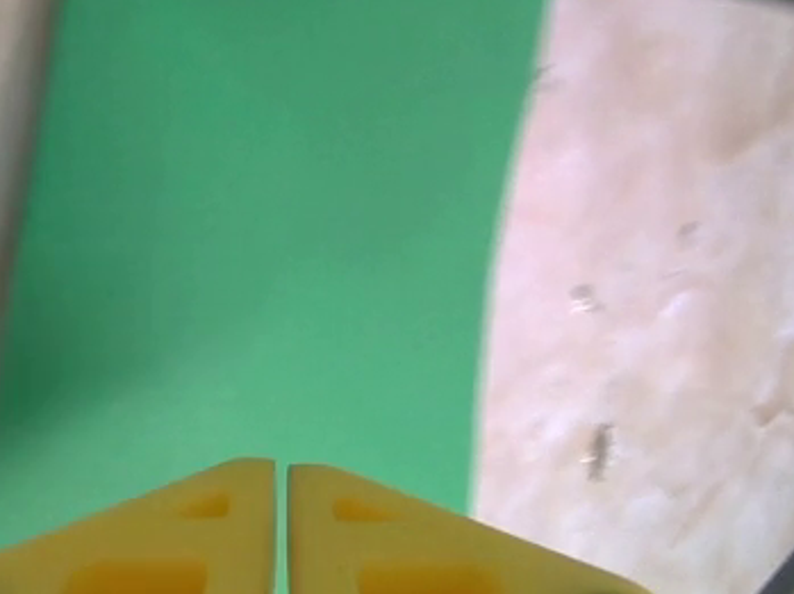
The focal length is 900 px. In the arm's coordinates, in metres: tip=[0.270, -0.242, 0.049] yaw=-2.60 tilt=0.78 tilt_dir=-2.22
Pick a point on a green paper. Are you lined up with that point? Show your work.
Green paper: at (294, 55)
Where the gripper would land, going straight down: (107, 397)
Error right in the picture ≈ 0.031 m
Error up in the picture ≈ 0.044 m
Picture right, in the arm's axes = (cos(yaw), sin(yaw)) = (cos(-2.60), sin(-2.60)) = (-0.857, -0.516)
Picture up, in the arm's axes = (-sin(yaw), cos(yaw)) = (0.516, -0.857)
Move = error right · picture right + error up · picture up = 0.031 · (-0.857, -0.516) + 0.044 · (0.516, -0.857) = (-0.004, -0.054) m
Target = tip + move = (0.270, -0.242) + (-0.004, -0.054) = (0.266, -0.296) m
Distance to move = √((-0.004)² + (-0.054)²) = 0.054 m
Lined up (within 0.02 m)? 0.054 ≥ 0.02, so no
